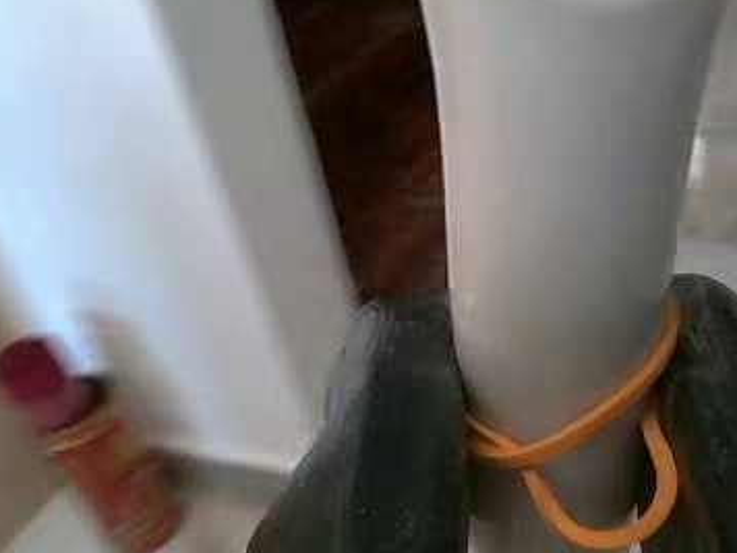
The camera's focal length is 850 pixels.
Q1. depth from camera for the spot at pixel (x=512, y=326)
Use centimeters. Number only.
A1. 7.1

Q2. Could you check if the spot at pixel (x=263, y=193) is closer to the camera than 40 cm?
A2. No.

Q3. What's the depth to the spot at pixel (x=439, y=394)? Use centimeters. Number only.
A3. 6.9

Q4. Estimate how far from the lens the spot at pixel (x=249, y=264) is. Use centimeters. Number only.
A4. 88.2

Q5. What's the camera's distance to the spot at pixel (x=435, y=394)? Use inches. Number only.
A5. 2.7

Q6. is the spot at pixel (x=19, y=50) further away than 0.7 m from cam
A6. Yes.

